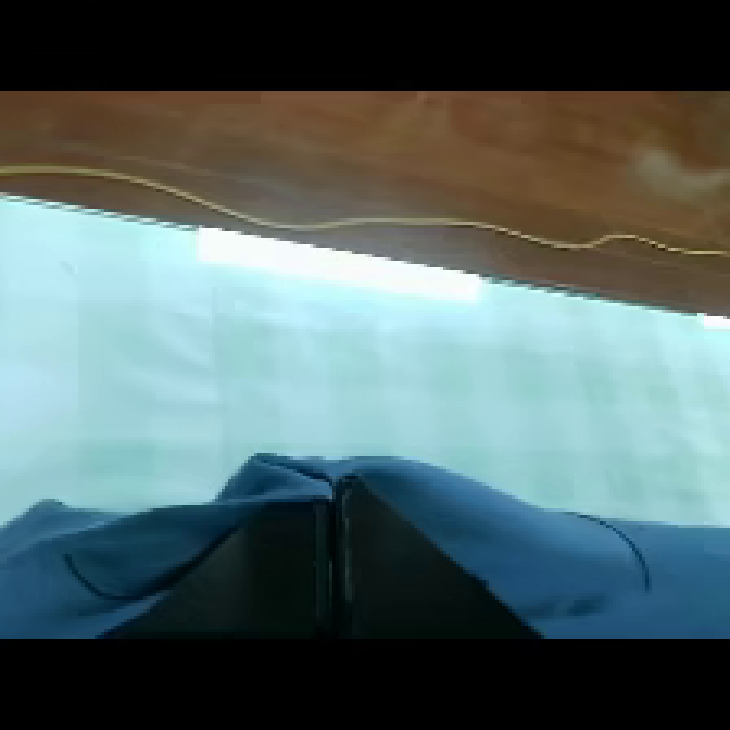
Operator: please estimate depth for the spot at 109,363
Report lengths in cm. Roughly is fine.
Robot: 42 cm, roughly.
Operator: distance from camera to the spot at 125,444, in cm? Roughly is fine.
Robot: Close to 41 cm.
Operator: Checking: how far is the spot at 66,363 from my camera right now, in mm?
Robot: About 408 mm.
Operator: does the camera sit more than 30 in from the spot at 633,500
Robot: no
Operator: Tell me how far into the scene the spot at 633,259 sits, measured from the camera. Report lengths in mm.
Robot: I'd say 705 mm.
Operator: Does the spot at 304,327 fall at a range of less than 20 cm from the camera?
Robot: no
